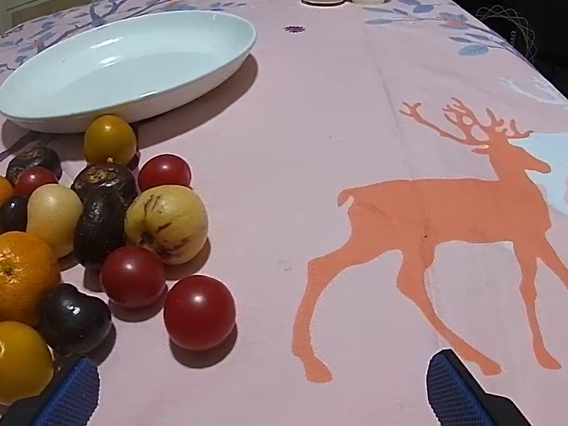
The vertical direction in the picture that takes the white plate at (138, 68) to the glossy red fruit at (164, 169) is down.
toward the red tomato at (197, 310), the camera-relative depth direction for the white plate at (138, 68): closer
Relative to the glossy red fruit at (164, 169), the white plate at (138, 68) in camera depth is farther.
